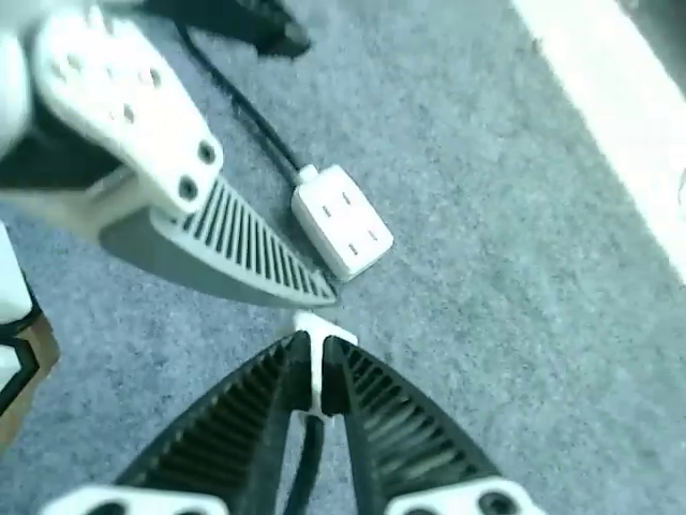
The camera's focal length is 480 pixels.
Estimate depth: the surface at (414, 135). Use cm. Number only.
27.0
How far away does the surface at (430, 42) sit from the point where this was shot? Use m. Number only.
0.288
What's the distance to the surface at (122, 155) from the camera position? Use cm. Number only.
9.3
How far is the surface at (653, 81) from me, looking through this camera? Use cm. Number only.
32.1
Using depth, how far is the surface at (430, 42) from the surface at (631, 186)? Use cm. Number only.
14.9
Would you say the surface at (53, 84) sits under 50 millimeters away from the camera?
no
